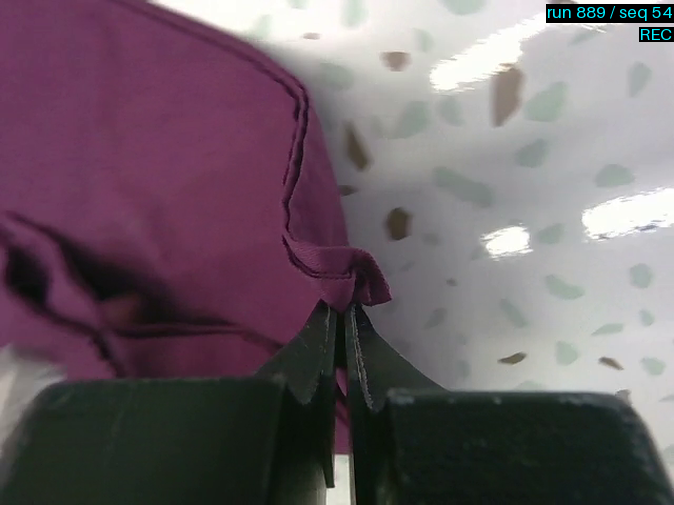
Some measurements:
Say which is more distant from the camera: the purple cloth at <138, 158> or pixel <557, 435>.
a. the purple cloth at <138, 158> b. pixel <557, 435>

a

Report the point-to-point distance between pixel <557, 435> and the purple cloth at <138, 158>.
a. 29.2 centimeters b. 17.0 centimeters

a

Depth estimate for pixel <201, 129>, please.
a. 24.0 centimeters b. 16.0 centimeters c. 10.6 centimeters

a

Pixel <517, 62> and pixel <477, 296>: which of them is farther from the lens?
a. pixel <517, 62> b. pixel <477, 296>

b

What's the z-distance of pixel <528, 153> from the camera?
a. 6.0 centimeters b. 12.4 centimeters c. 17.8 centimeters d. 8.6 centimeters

c

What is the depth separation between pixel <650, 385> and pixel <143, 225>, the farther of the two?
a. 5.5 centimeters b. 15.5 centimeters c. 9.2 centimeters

c

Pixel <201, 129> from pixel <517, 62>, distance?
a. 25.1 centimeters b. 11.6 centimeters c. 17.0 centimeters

c

